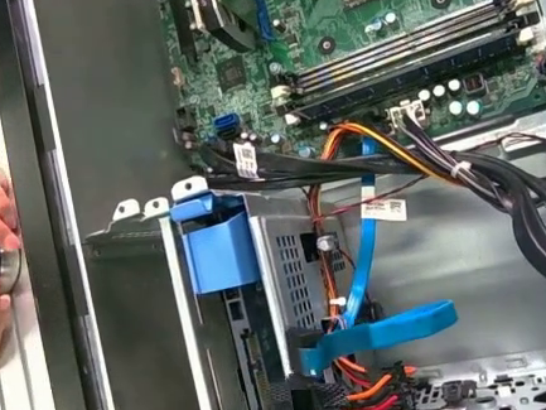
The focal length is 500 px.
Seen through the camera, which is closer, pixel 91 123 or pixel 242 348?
pixel 242 348

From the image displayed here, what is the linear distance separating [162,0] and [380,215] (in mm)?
246

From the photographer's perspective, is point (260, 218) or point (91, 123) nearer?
point (260, 218)

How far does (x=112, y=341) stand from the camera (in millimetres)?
252

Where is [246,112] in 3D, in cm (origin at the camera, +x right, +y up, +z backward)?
(-1.9, 6.5, -35.4)

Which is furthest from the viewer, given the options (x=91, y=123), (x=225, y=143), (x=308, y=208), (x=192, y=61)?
(x=192, y=61)

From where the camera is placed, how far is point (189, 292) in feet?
0.70

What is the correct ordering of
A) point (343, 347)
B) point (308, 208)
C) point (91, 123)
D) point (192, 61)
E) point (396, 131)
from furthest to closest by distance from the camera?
1. point (192, 61)
2. point (396, 131)
3. point (308, 208)
4. point (91, 123)
5. point (343, 347)

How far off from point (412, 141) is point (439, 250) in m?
0.09

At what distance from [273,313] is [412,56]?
0.19 metres

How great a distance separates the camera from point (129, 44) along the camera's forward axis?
332 mm

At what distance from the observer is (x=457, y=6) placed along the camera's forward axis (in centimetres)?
30.3

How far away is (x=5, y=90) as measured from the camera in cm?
23.0

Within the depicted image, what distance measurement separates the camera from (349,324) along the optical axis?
262 millimetres

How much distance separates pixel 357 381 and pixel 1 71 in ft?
0.73

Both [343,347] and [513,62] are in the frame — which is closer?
[343,347]

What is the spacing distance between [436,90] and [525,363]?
0.568ft

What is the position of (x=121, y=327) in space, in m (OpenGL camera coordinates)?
(-0.080, -0.064, -0.262)

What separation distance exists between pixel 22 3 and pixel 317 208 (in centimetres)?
18.0

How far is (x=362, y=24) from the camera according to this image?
0.33 m

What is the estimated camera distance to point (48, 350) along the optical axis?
0.22 meters

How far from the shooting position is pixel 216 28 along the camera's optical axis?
0.965ft

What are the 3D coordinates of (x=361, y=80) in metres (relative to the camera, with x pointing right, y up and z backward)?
(0.057, 0.080, -0.323)
